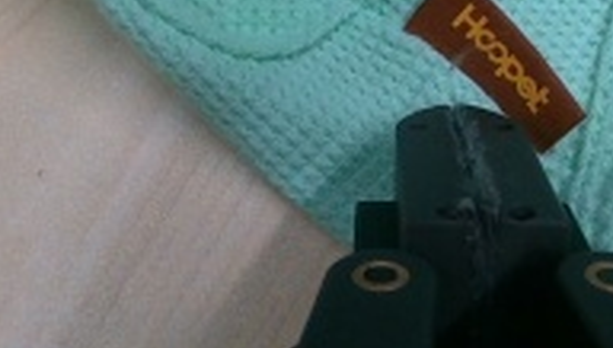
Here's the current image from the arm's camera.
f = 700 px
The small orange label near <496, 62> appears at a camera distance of 10 cm.
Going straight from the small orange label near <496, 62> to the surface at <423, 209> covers 3 cm.
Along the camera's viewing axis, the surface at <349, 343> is 6 cm out.
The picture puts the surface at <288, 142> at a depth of 10 cm.
